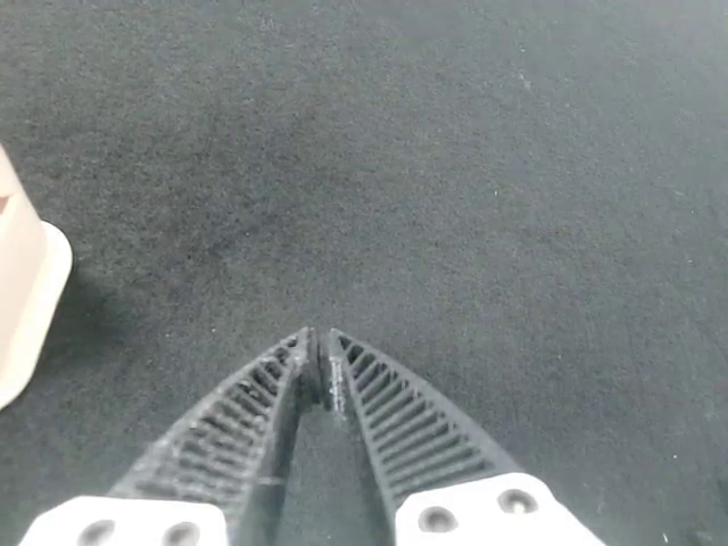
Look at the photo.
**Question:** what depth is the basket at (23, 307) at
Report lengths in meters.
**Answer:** 0.151 m

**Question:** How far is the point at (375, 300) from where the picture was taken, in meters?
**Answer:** 0.189 m

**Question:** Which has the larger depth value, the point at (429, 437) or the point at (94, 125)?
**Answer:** The point at (94, 125)

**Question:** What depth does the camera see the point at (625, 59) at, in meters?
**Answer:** 0.289 m

